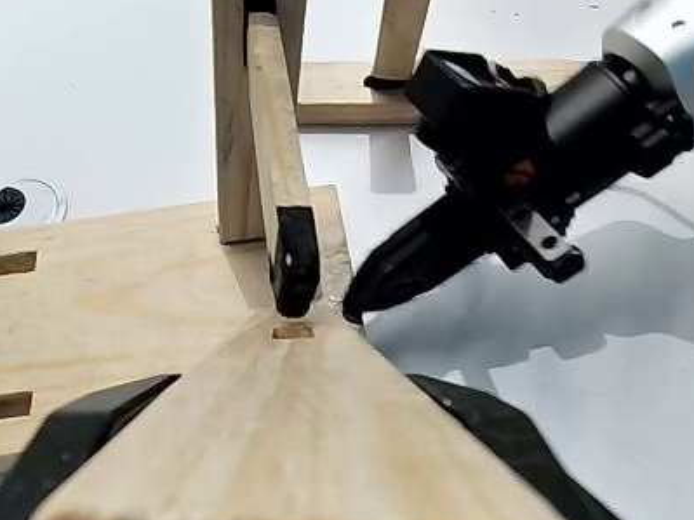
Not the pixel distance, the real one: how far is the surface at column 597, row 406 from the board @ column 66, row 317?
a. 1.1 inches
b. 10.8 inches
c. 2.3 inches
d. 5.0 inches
b

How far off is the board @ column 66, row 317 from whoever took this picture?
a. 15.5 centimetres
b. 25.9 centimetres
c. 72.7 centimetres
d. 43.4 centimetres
b

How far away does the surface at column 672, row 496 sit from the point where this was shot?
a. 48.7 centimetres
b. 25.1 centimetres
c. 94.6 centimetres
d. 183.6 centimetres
b

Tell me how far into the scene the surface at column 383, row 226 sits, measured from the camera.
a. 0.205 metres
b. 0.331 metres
b

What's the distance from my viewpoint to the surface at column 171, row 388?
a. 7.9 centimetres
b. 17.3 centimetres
a

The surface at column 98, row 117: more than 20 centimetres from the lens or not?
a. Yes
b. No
a

